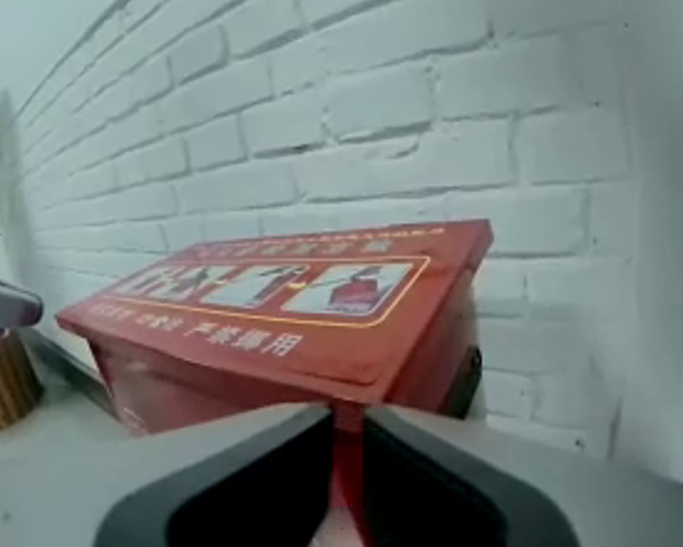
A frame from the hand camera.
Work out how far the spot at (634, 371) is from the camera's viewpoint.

Somewhere near 0.283 meters.

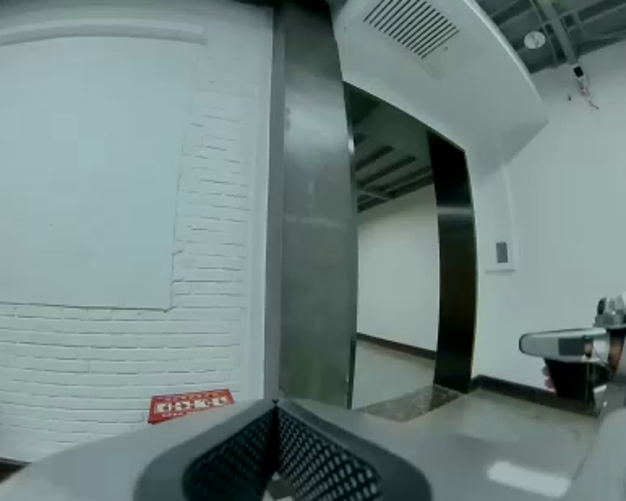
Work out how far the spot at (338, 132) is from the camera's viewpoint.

Somewhere near 1.283 meters.

